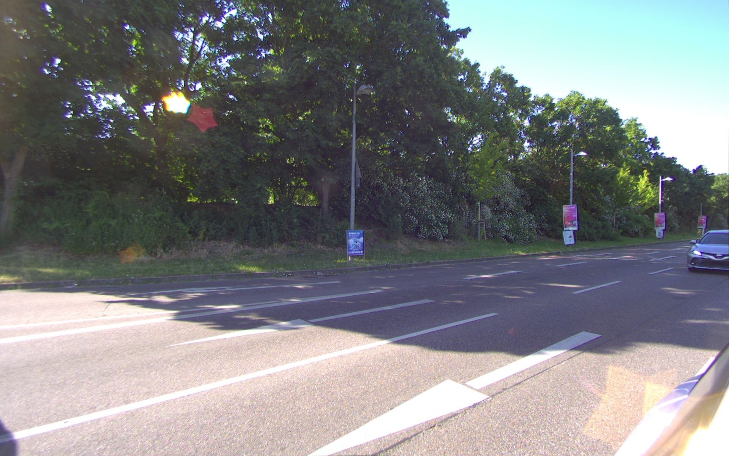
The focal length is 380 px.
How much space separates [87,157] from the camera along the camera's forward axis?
47.3 ft

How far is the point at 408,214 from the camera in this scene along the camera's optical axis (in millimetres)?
20048

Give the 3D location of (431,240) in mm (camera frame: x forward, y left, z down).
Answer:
(20305, -3862, 872)

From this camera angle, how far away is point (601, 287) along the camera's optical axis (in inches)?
359

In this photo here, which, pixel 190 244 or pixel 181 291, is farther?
pixel 190 244

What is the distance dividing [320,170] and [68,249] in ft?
28.4

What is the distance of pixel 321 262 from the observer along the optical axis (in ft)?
41.3

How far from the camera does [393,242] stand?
59.9 ft

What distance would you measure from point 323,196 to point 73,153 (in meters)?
9.81

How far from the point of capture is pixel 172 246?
499 inches

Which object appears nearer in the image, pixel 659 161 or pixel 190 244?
pixel 190 244

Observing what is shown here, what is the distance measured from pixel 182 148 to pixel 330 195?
8.15 m

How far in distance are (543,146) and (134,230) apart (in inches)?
1303

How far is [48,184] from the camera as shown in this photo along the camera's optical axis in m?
12.9

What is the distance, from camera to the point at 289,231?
49.7 ft

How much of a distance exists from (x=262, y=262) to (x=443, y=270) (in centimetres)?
603

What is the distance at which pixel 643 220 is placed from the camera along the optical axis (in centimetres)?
4055

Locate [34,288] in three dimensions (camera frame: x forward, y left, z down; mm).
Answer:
(8536, 7356, 1416)

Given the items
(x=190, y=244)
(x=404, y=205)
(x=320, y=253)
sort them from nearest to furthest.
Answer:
(x=190, y=244) < (x=320, y=253) < (x=404, y=205)

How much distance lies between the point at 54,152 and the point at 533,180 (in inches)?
1177

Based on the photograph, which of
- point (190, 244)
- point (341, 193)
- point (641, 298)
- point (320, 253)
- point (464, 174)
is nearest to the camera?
point (641, 298)

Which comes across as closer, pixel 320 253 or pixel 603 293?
pixel 603 293

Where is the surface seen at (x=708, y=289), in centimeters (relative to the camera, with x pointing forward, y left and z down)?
(899, -831, 151)
